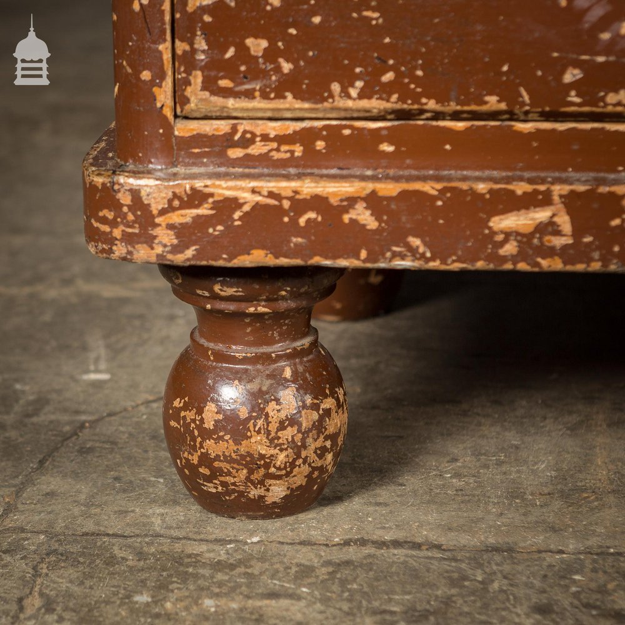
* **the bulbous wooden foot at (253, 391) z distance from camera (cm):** 69.9
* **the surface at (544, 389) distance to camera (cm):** 91.8
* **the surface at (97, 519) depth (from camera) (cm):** 74.2
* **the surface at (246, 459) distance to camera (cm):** 70.3
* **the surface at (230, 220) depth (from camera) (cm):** 64.6
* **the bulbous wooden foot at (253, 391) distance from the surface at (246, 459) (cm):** 3.5
